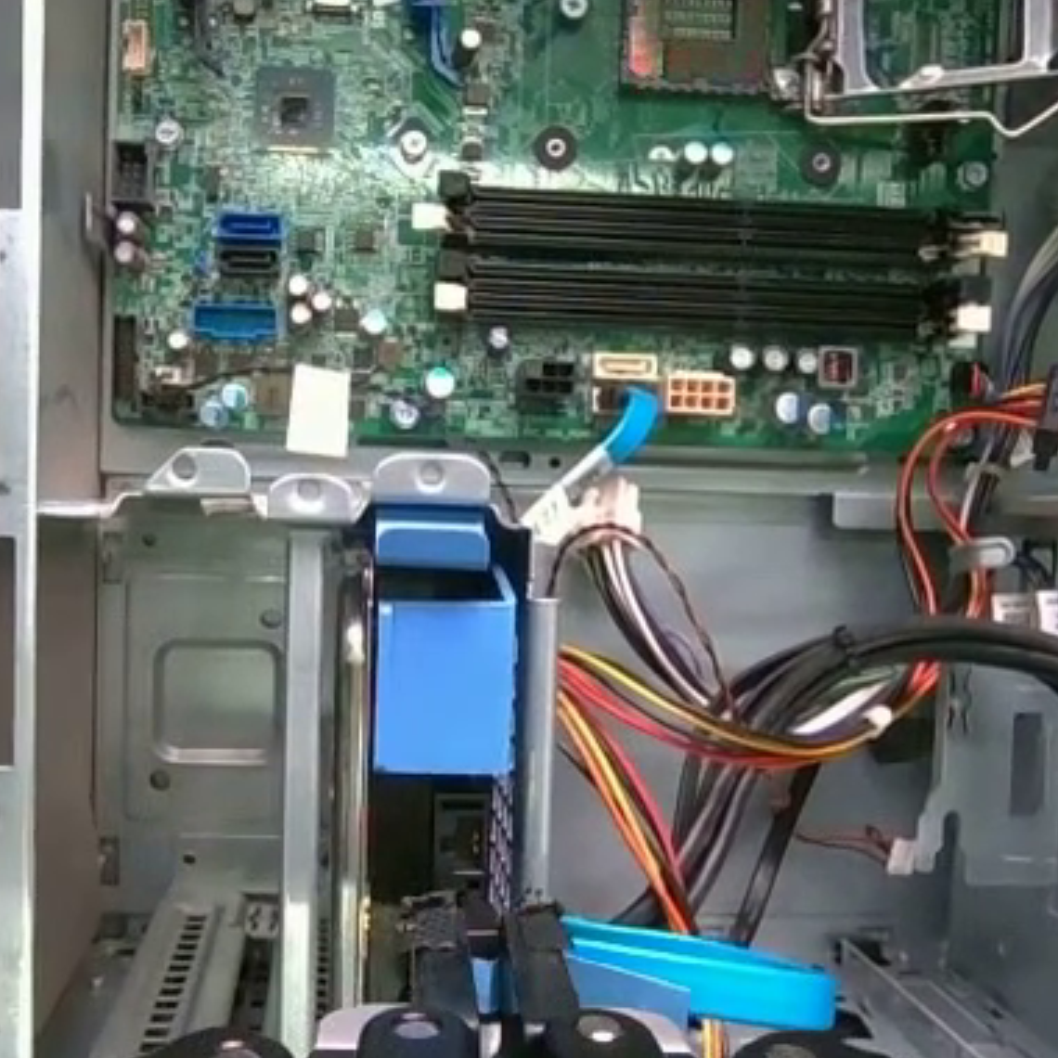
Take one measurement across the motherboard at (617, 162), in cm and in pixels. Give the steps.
Actual span ≈ 24.5 cm
Edges: (112, 162), (992, 162)
Span in the image = 992 − 112 = 880 px
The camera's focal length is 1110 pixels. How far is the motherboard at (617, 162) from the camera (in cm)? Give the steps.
Depth = focal length × actual span ÷ span in the image = 1110 × 24.5 ÷ 880 = 30.9 cm
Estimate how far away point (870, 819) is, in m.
0.333
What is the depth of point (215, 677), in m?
0.321
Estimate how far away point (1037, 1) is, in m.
0.285
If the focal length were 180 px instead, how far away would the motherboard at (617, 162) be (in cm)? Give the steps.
Depth = focal length × actual span ÷ span in the image = 180 × 24.5 ÷ 880 = 5.0 cm
